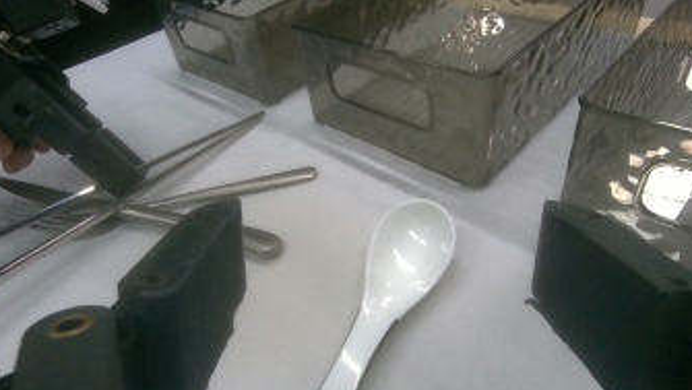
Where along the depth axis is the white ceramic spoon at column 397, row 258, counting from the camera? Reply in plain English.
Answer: The range from the camera to the white ceramic spoon at column 397, row 258 is 0.240 m.
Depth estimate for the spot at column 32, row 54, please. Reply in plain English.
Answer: The estimated depth of the spot at column 32, row 54 from the camera is 0.277 m.
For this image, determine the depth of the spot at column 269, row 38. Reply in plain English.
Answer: Along the camera's viewing axis, the spot at column 269, row 38 is 0.350 m out.
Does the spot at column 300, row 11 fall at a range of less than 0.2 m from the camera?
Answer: nope
